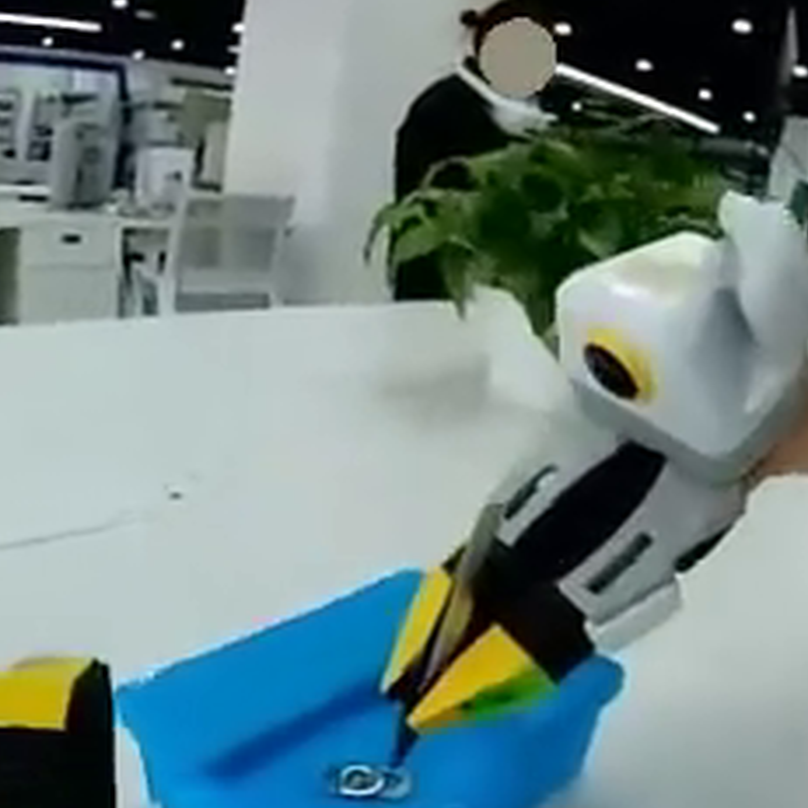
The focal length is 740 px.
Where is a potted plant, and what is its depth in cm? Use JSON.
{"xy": [568, 197], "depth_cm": 74.3}
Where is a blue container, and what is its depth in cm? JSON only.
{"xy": [243, 729], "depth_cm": 26.2}
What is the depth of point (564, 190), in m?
0.749
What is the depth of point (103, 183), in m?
3.127
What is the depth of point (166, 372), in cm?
78.9
